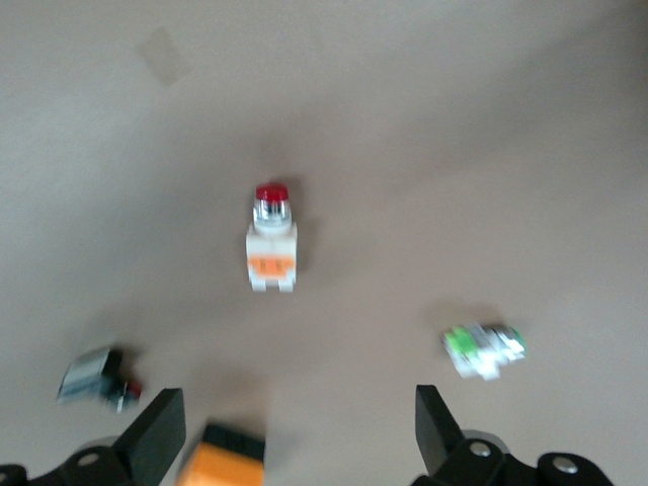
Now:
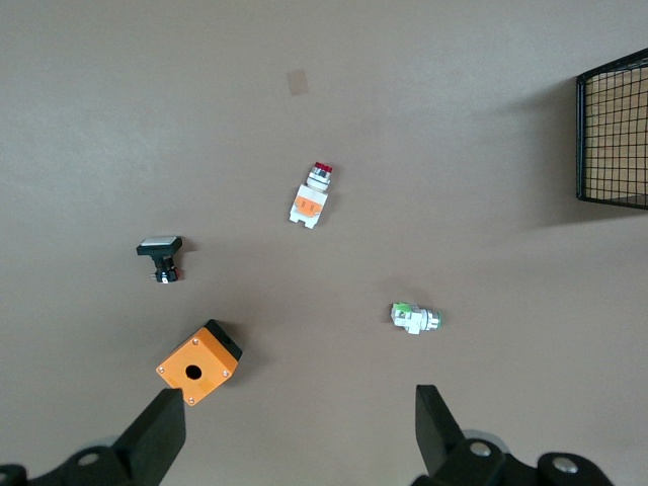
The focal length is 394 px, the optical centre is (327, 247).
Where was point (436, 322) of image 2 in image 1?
[517, 346]
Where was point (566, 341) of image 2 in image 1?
out of view
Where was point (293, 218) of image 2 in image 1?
[257, 286]
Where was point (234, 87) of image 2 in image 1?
[64, 110]
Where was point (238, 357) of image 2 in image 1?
[262, 454]
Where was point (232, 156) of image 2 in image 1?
[124, 220]
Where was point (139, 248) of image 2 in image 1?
[62, 391]
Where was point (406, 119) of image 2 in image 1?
[387, 55]
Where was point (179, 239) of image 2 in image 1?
[114, 354]
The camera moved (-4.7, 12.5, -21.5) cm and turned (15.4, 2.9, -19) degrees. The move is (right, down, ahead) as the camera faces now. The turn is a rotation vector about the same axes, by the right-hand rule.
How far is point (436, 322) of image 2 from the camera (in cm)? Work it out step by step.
In image 1: (517, 346)
Lens distortion: small
Corrected for the turn = (517, 346) rotated by (-15.4, -2.9, 19) degrees = (451, 527)
Shift in y = 527 - 322 = 205 px
Pixels from centre = 527 - 247 = 280 px
Depth = (focal length · move down - pixels from centre · move ahead) / shift = (394 · 12.5 - 280 · (-21.5)) / 205 = (4925 - (-6020)) / 205 = 10945 / 205 = 53.4 cm
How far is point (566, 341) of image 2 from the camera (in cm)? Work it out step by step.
In image 1: out of view, so can't triangulate
Depth by eye ≈ 55.3 cm
